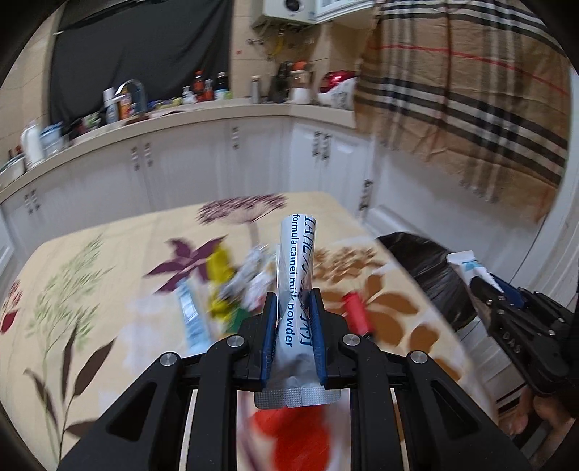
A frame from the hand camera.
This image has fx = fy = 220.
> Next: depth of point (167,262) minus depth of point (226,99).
about -39.9 inches
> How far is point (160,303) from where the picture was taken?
about 8.5 inches
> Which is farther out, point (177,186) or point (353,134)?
point (177,186)
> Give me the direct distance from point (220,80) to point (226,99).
about 6.5 inches
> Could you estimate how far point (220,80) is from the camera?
about 47.5 inches
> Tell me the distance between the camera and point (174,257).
about 11.1 inches
